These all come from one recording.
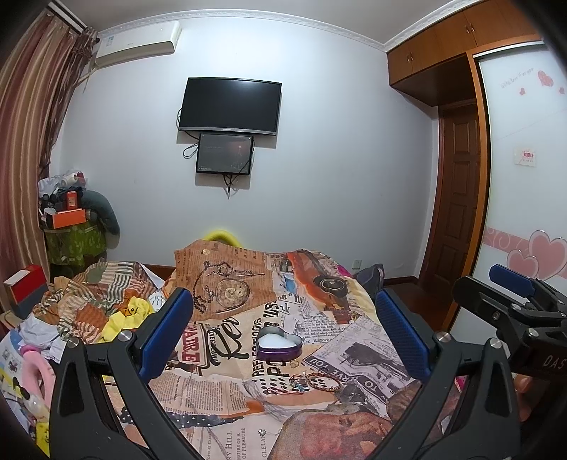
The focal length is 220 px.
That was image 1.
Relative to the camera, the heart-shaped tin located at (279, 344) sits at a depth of 411 mm.
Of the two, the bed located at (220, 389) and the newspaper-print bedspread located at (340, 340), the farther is the newspaper-print bedspread.
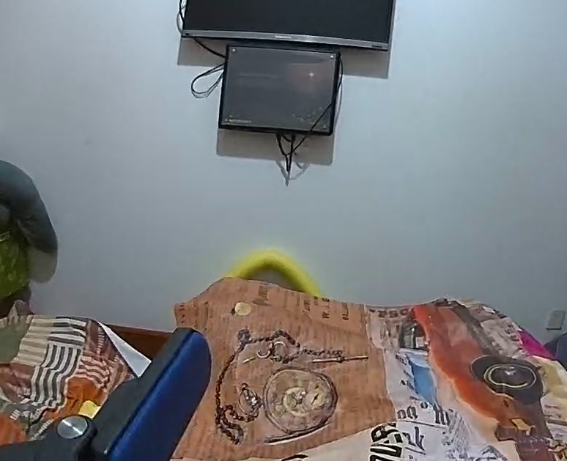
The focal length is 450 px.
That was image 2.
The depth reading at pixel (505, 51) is 1437 mm.
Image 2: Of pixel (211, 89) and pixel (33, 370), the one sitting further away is pixel (211, 89).
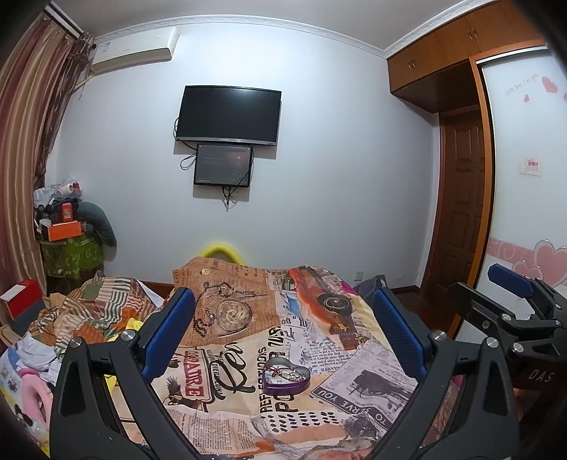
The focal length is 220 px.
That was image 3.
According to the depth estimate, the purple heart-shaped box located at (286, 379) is 354 mm from the camera.
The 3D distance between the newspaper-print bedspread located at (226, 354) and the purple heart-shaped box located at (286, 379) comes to 164 mm.
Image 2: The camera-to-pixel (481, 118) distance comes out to 1499 mm.
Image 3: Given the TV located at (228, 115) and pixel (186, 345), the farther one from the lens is the TV located at (228, 115).
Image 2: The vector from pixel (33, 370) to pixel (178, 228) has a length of 812 mm.
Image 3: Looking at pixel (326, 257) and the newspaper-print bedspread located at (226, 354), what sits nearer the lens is the newspaper-print bedspread located at (226, 354).
